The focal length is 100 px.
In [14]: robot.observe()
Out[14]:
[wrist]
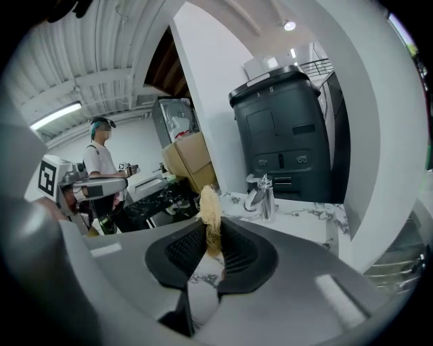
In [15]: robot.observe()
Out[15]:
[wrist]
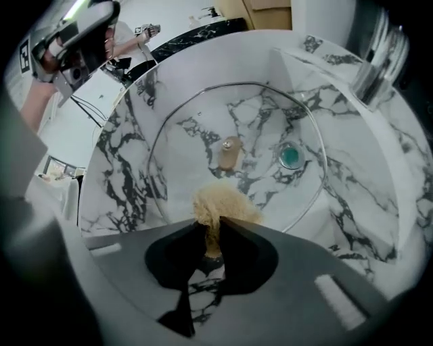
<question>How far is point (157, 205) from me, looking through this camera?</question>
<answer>Around 182 mm.</answer>
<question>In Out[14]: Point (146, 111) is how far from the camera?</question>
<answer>That's 2282 mm.</answer>
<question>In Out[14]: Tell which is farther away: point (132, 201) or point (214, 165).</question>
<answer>Point (214, 165), I'd say.</answer>
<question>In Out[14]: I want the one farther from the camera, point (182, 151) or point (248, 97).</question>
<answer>That would be point (182, 151).</answer>
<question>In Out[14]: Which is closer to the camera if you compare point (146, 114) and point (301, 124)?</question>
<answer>Looks like point (301, 124).</answer>
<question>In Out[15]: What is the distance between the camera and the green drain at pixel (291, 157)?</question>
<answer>I'd estimate 174 mm.</answer>
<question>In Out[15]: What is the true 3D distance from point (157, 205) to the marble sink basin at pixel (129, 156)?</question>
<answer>About 108 mm apart.</answer>
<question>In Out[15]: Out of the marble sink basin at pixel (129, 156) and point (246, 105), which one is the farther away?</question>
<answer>That would be point (246, 105).</answer>
